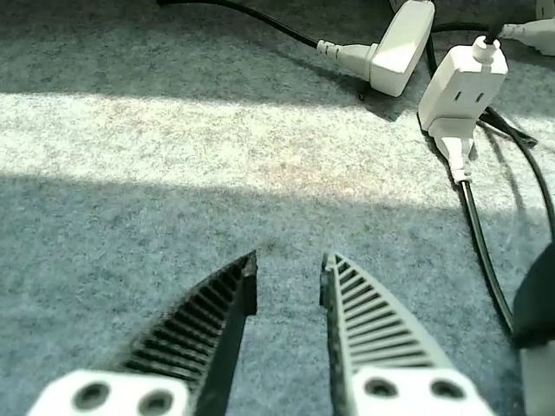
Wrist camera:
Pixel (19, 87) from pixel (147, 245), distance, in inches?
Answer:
5.4
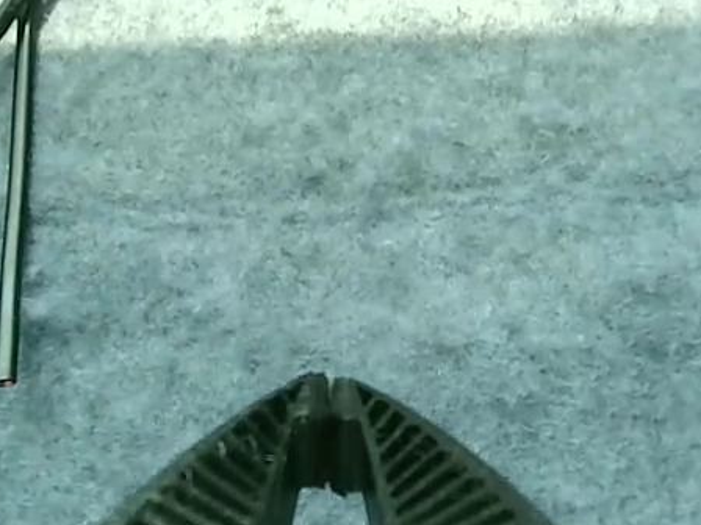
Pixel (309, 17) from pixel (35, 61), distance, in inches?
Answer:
3.3
